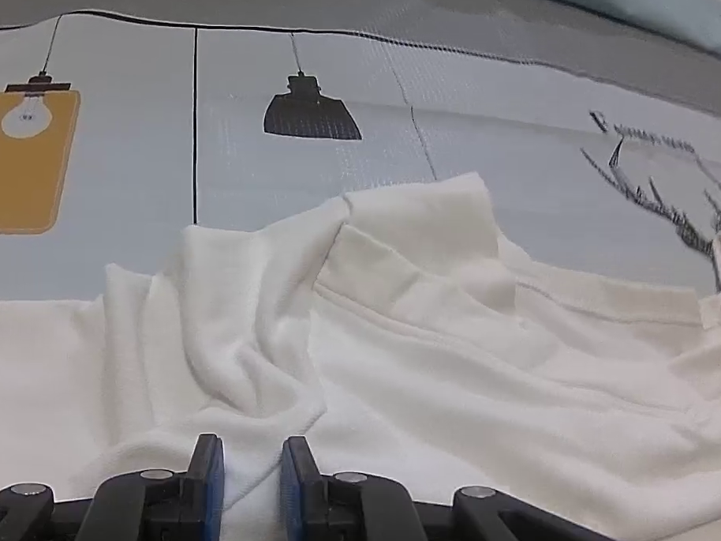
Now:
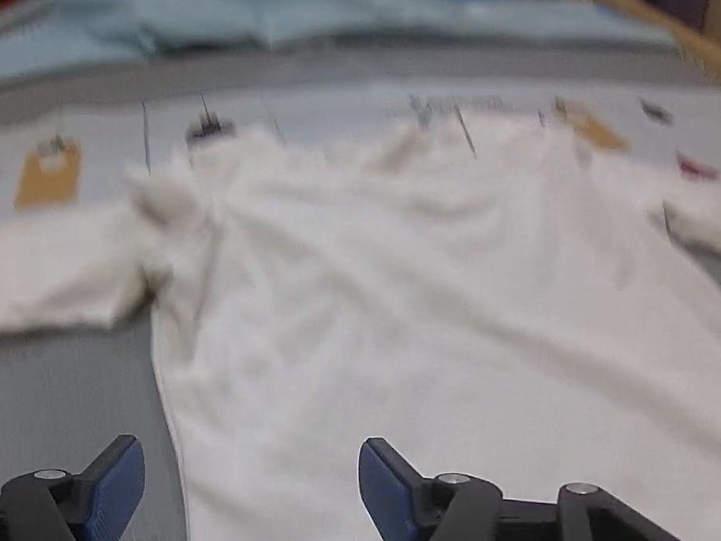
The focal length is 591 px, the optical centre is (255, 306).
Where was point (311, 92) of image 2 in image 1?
[458, 62]
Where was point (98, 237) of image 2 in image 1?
[89, 353]
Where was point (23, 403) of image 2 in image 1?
out of view
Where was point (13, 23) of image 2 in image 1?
out of view
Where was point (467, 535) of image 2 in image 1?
on the gripper
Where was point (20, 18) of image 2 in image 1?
out of view
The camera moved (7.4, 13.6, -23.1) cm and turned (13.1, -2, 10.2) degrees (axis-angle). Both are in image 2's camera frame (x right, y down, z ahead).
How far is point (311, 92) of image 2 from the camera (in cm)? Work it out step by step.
Same point in image 1: (458, 62)
Lens distortion: too large to triangulate
Depth by eye ≈ 65.4 cm
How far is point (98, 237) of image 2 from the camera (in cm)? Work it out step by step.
Same point in image 1: (89, 353)
Lens distortion: small
Corrected for the turn = (89, 353) rotated by (-13.1, 2, -10.2) degrees = (127, 521)
Disparity in y = 521 − 237 = 284 px
Pixels from centre = 521 − 306 = 215 px
Depth = (focal length × move down − pixels from centre × move ahead) / disparity = (591 × 13.6 − 215 × (-23.1)) / 284 = (8037.6 − (-4966.5)) / 284 = 13004.1 / 284 = 45.8 cm
